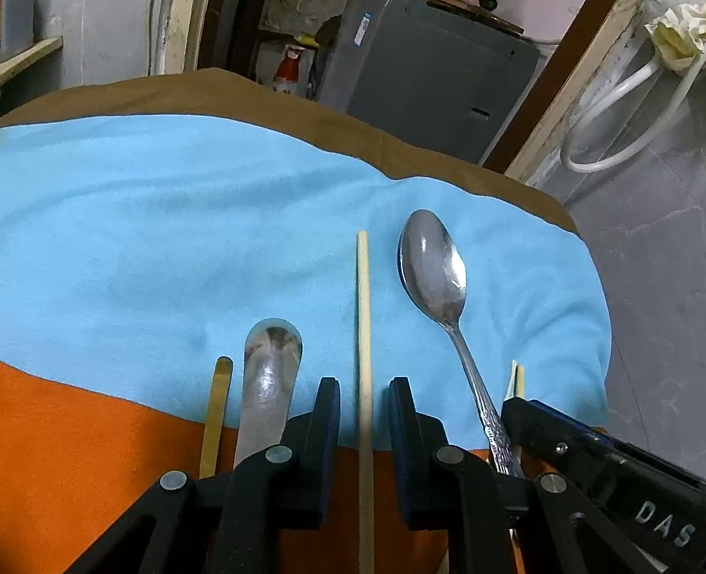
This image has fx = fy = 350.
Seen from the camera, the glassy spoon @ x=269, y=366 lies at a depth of 5 inches.
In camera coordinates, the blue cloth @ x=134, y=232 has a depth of 5 inches.
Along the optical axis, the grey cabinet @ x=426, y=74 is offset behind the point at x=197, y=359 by 27 inches.
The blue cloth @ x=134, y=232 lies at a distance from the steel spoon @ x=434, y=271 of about 5 inches.
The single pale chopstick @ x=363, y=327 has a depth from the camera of 5 inches.
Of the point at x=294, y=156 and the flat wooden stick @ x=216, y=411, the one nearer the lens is the flat wooden stick @ x=216, y=411.
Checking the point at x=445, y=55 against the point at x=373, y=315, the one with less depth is the point at x=373, y=315.
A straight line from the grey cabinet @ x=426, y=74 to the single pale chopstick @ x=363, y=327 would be 36 inches long.
